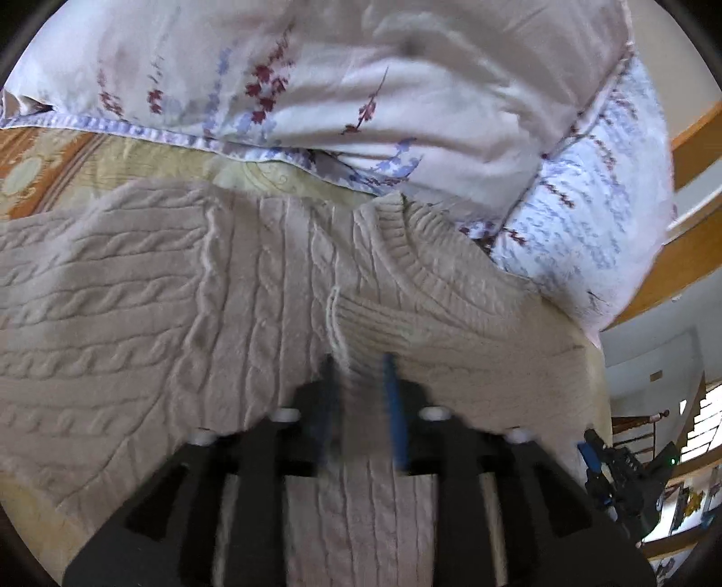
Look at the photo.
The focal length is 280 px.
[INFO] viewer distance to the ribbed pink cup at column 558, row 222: no ribbed pink cup visible
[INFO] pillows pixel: column 316, row 81
